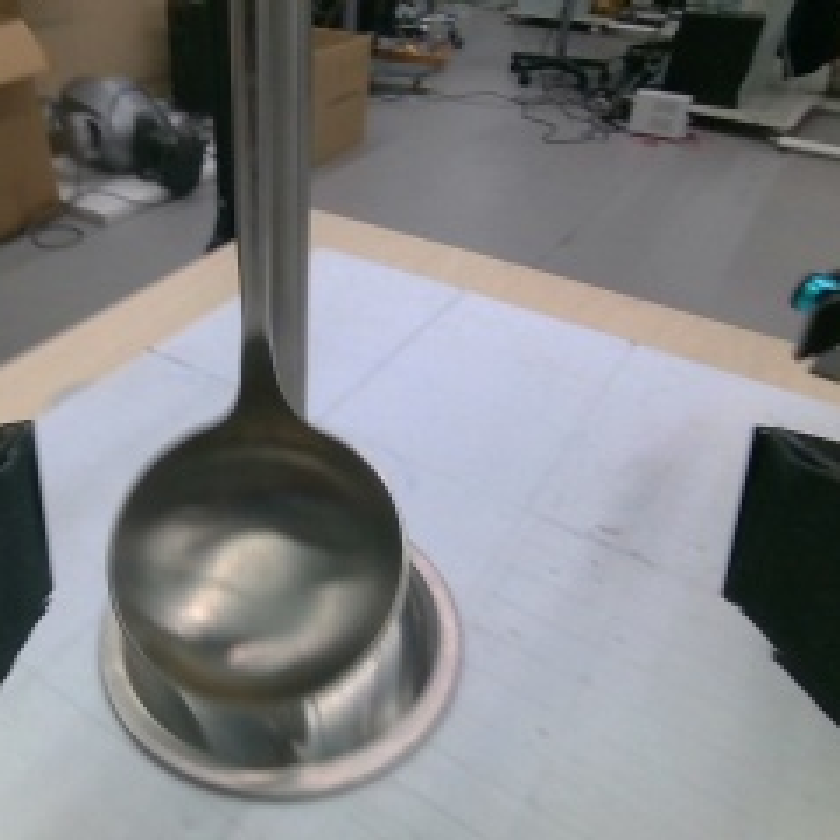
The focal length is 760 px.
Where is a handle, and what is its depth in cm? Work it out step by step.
Pixel: (264, 271)
Opposite edges: (239, 206), (309, 206)
Apparent span = 309 − 239 = 70 px
Real span ≈ 1.9 cm
Depth = focal length × real span ÷ apparent span = 760 × 1.9 ÷ 70 = 20.6 cm
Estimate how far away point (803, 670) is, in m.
0.081
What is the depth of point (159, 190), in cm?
233.5
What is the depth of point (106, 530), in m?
0.360
